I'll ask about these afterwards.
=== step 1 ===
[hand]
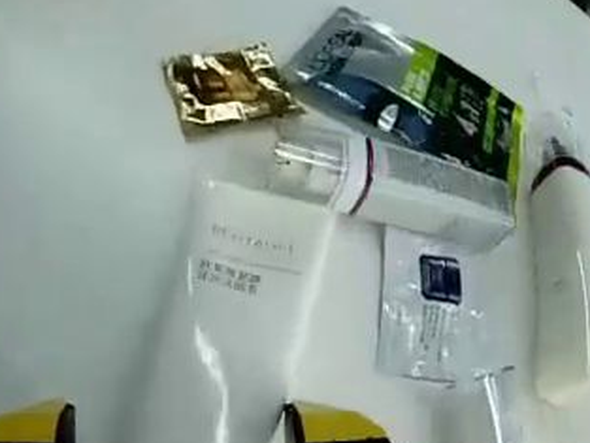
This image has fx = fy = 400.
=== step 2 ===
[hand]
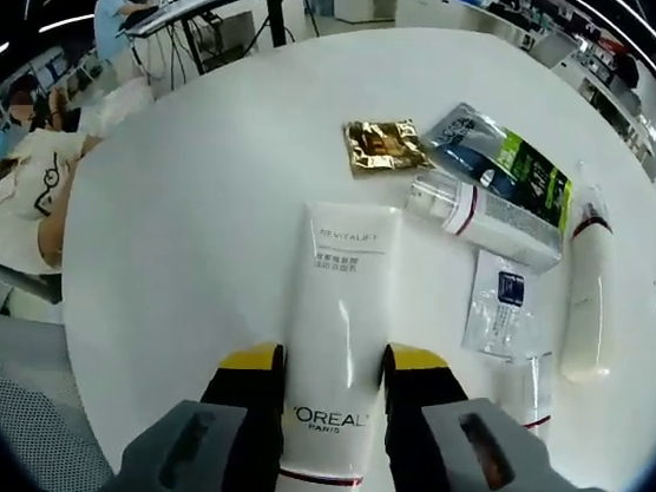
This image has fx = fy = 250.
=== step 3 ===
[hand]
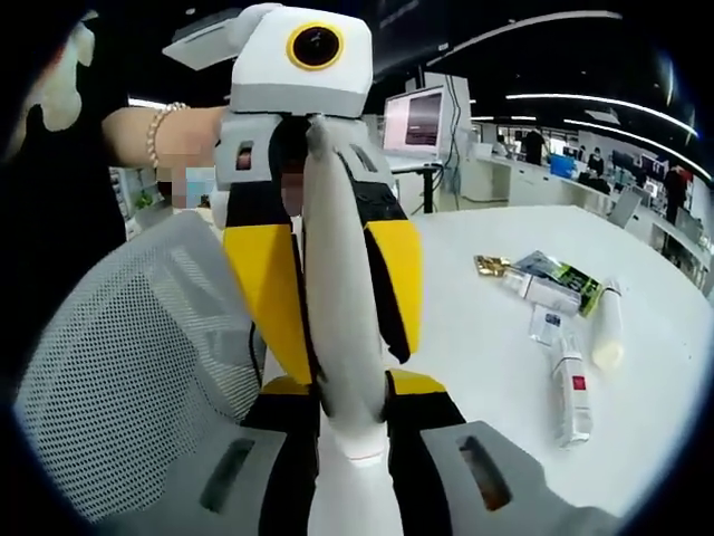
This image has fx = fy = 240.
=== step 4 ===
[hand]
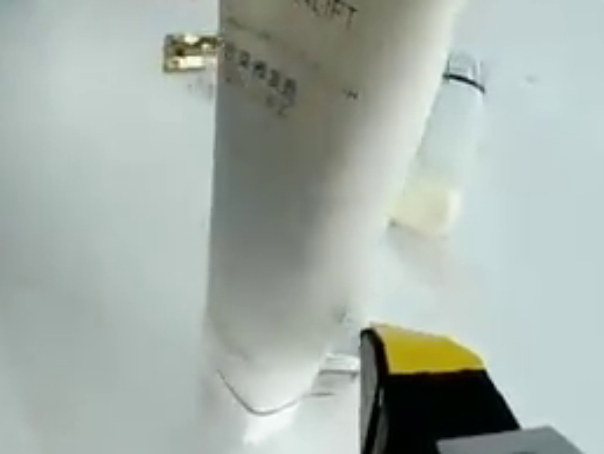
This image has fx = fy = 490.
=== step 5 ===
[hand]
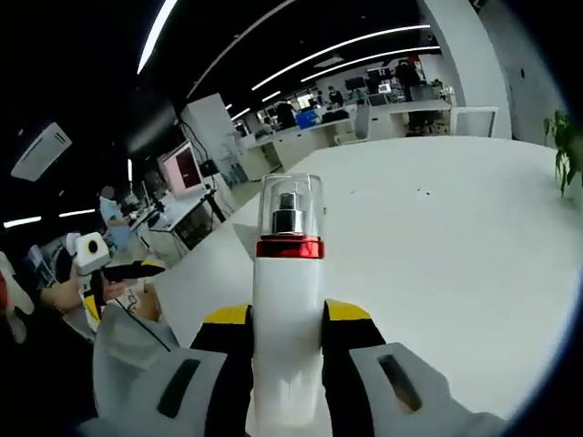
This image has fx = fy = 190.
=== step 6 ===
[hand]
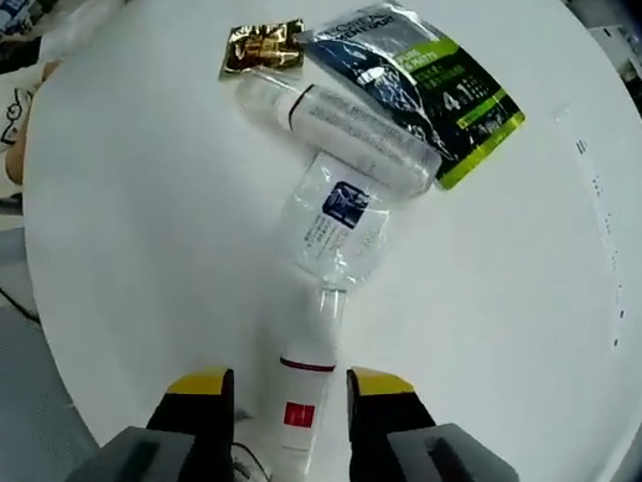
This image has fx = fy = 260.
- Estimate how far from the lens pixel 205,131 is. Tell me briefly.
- The depth of pixel 205,131 is 159 mm.
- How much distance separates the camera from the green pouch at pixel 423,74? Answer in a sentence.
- The camera's distance to the green pouch at pixel 423,74 comes out to 154 mm.
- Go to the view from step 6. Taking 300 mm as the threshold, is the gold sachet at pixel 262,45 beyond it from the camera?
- no
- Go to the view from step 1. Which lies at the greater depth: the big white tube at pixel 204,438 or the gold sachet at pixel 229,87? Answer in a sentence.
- Comparing the gold sachet at pixel 229,87 and the big white tube at pixel 204,438, the more distant object is the gold sachet.
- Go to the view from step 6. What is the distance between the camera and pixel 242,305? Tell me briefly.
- Along the camera's viewing axis, pixel 242,305 is 149 mm out.
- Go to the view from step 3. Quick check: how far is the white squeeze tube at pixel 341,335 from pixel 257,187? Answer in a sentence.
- In the real scene, the white squeeze tube at pixel 341,335 and pixel 257,187 are separated by 63 mm, point to point.
